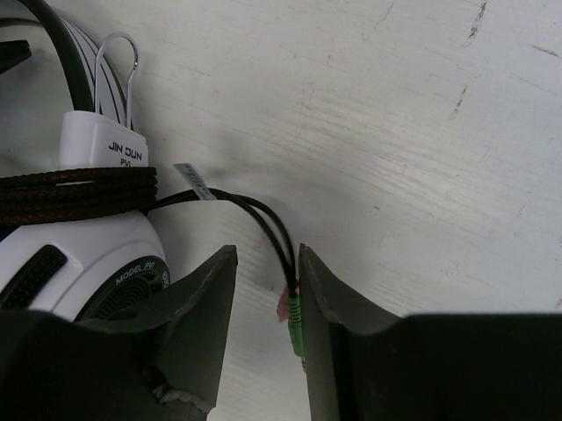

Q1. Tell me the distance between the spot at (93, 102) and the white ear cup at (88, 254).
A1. about 2.5 in

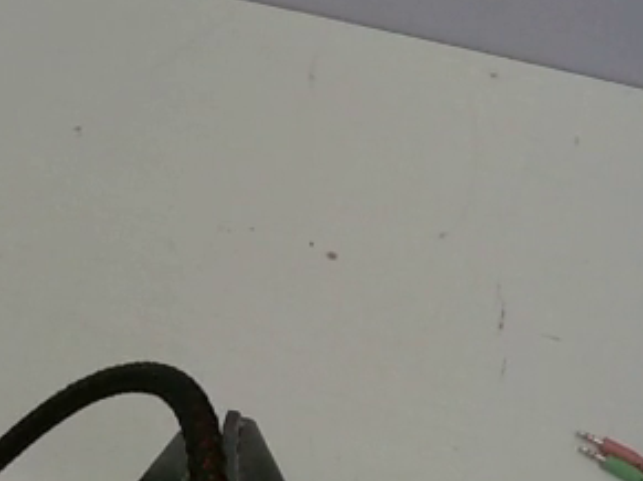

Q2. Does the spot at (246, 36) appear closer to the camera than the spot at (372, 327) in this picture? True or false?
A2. false

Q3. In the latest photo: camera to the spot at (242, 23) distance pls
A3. about 27.1 in

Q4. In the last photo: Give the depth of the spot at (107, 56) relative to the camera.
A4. about 26.1 in

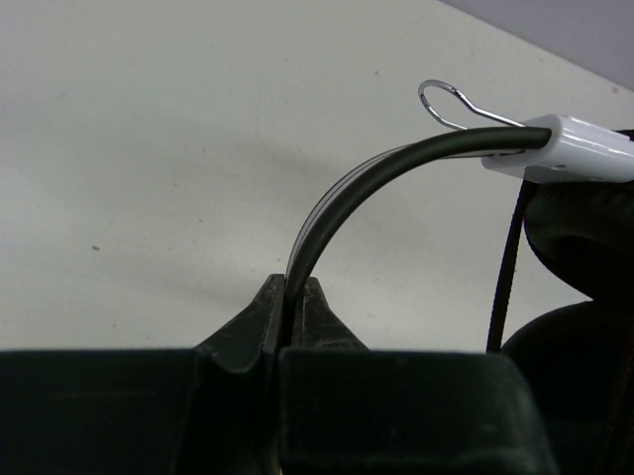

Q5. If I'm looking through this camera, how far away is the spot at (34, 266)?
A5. about 14.6 in

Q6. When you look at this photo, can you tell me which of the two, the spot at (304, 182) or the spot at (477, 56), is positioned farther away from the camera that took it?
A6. the spot at (477, 56)

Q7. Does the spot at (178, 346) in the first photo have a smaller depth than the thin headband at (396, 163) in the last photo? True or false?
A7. true

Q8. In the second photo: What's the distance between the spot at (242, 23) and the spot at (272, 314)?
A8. about 10.6 in

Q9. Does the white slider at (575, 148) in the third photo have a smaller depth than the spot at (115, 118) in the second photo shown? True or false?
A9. true

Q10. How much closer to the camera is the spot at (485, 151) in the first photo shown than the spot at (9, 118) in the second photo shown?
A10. 18.2 in

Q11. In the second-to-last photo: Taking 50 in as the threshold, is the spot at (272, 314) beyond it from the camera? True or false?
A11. false

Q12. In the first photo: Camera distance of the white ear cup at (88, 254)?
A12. about 4.8 in

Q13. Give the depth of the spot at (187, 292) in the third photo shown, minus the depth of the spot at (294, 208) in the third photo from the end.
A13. 9.0 in

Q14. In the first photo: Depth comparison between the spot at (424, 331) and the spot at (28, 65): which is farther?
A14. the spot at (28, 65)

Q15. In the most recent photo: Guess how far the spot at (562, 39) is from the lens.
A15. about 23.9 in

